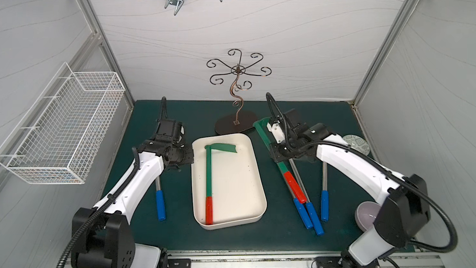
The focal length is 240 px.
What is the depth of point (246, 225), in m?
0.83
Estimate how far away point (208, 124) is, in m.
1.12
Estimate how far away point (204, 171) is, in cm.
97.4
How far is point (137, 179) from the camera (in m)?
0.51
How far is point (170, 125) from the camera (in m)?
0.67
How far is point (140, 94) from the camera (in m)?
1.22
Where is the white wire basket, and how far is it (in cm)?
(80, 108), 77.7 cm
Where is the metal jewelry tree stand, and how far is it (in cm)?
(237, 69), 90.9 cm
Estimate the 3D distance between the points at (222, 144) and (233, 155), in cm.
7.1
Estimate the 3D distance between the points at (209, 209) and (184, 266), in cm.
18.9
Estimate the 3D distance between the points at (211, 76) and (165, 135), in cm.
30.9
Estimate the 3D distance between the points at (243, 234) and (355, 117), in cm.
80.3
